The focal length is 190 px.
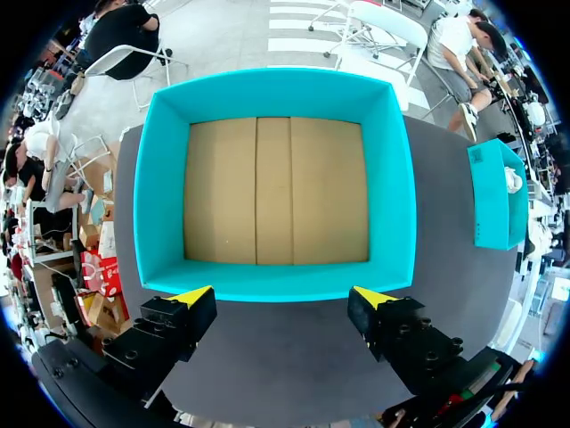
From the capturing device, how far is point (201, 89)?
8.76 inches

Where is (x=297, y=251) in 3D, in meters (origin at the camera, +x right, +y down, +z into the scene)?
(0.024, 0.058, 0.333)

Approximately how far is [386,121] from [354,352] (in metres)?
0.482

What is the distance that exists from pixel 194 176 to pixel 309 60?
1.426 meters

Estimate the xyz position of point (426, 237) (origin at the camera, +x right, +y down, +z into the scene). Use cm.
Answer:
(32.8, 4.4, 34.1)

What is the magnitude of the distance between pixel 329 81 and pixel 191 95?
21.8cm

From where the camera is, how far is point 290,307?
0.340m

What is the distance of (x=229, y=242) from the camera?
33.2 centimetres

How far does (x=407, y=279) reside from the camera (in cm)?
20.1

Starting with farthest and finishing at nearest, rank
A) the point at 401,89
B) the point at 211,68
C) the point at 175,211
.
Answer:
the point at 211,68 → the point at 401,89 → the point at 175,211

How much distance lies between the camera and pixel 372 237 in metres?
0.320

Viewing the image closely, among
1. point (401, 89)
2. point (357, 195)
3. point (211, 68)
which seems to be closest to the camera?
point (357, 195)

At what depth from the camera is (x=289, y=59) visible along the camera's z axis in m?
1.079

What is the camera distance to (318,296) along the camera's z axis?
200 millimetres

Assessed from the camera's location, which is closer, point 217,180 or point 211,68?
point 217,180

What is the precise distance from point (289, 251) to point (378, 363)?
0.405 meters

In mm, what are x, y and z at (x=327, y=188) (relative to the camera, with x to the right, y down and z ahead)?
(80, -54, 334)

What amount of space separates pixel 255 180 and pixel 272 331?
302 mm

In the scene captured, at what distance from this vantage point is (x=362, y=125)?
1.061 feet

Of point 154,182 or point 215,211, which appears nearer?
point 154,182

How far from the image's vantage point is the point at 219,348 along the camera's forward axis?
339 millimetres

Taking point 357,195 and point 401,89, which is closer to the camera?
point 357,195

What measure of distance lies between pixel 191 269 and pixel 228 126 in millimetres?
275
